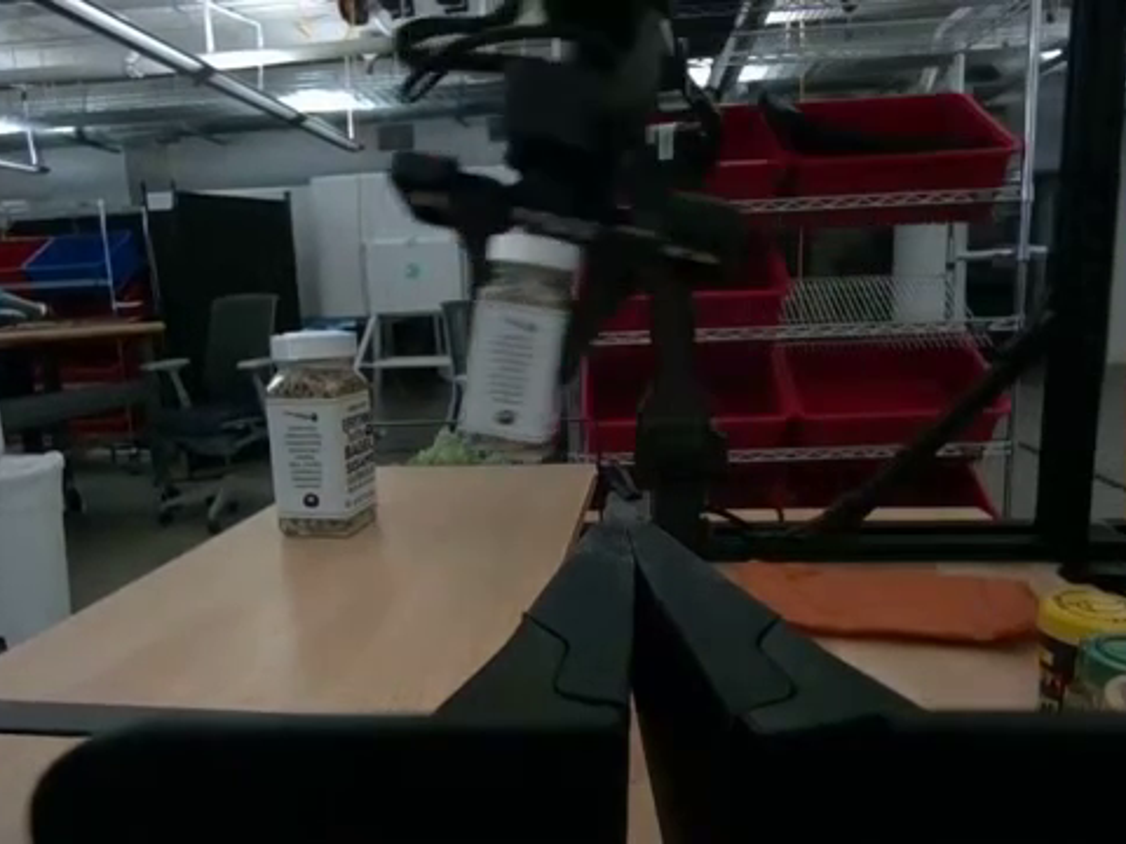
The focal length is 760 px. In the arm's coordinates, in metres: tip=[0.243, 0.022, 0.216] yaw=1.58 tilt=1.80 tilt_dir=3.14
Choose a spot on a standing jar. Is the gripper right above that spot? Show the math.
Standing jar: at (320, 432)
Spot straight below the gripper: below the image
Gap right in the image: about -0.138 m
Gap up in the image: about 0.284 m
Image right, in the arm's axes = (cos(yaw), sin(yaw)) = (cos(1.58), sin(1.58)) = (-0.009, 1.000)
Image up, in the arm's axes = (-sin(yaw), cos(yaw)) = (-1.000, -0.009)
Move = gap right * image right + gap up * image up = -0.138 * (-0.009, 1.000) + 0.284 * (-1.000, -0.009) = (-0.283, -0.141) m
Target = tip + move = (0.243, 0.022) + (-0.283, -0.141) = (-0.040, -0.119) m
Length of the move = sqrt((-0.283)^2 + (-0.141)^2) = 0.316 m
Lined up (within 0.02 m)? 0.316 >= 0.02, so no
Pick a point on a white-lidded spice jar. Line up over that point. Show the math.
White-lidded spice jar: at (512, 352)
Spot straight below the gripper: below the image
Gap right in the image: about -0.036 m
Gap up in the image: about 0.257 m
Image right, in the arm's axes = (cos(yaw), sin(yaw)) = (cos(1.58), sin(1.58)) = (-0.009, 1.000)
Image up, in the arm's axes = (-sin(yaw), cos(yaw)) = (-1.000, -0.009)
Move = gap right * image right + gap up * image up = -0.036 * (-0.009, 1.000) + 0.257 * (-1.000, -0.009) = (-0.257, -0.038) m
Target = tip + move = (0.243, 0.022) + (-0.257, -0.038) = (-0.014, -0.016) m
Length of the move = sqrt((-0.257)^2 + (-0.038)^2) = 0.260 m
Lined up before the move (within 0.02 m)? 0.260 >= 0.02, so no
